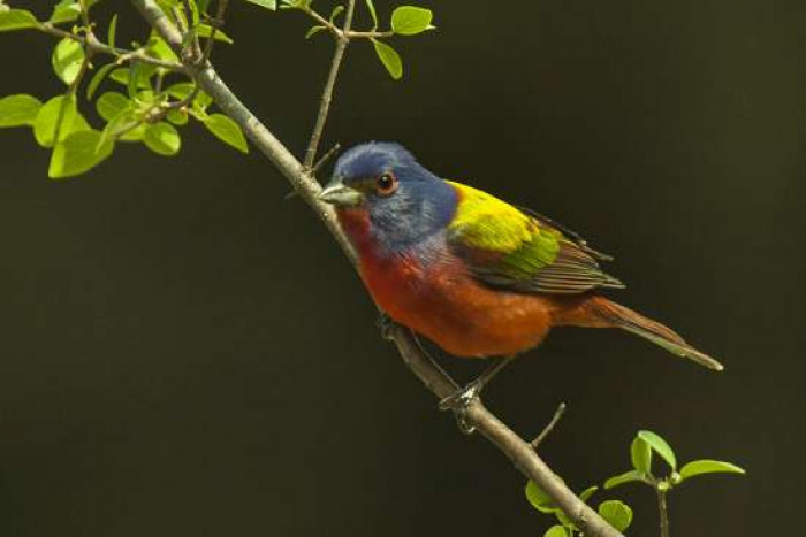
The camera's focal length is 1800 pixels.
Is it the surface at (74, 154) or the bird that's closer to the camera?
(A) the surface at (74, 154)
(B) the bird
A
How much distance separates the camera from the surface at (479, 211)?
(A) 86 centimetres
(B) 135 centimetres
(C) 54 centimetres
C
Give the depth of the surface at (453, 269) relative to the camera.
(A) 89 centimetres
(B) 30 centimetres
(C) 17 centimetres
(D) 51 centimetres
D
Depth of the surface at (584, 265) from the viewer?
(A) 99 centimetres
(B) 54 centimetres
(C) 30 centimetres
B
